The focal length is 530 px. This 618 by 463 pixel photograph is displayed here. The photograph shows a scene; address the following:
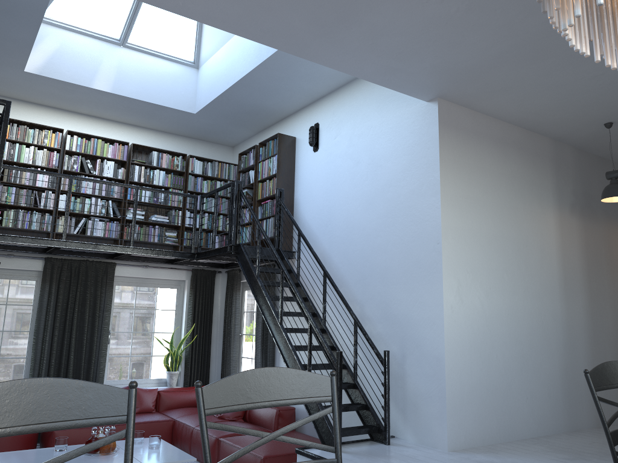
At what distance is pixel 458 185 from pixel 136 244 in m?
4.95

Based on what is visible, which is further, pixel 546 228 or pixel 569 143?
pixel 569 143

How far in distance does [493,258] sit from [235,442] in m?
3.31

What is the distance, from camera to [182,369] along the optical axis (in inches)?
320

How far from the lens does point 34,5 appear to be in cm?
514

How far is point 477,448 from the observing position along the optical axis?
15.8 feet

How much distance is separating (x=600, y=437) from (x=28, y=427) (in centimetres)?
591

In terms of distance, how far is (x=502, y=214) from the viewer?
5642 mm

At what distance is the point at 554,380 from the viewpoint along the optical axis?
570 cm

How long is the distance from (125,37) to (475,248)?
5273 mm

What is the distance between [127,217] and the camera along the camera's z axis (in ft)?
25.4

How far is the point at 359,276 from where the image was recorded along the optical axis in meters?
5.97

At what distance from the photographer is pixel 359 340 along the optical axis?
582cm

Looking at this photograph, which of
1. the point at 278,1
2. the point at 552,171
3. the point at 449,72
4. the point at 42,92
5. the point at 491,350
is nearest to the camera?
the point at 278,1

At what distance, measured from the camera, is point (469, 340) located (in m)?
5.04

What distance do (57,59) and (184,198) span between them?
2.64 meters

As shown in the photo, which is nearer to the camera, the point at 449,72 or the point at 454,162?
the point at 449,72

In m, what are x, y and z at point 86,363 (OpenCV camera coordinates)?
(-3.03, 2.10, 7.29)

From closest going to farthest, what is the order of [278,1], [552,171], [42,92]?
[278,1], [552,171], [42,92]

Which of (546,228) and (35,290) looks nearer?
(546,228)

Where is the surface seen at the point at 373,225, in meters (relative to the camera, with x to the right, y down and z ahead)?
(0.71, 0.17, 5.88)

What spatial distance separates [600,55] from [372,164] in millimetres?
4765

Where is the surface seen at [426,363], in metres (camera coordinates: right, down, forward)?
(1.10, 1.44, 4.99)
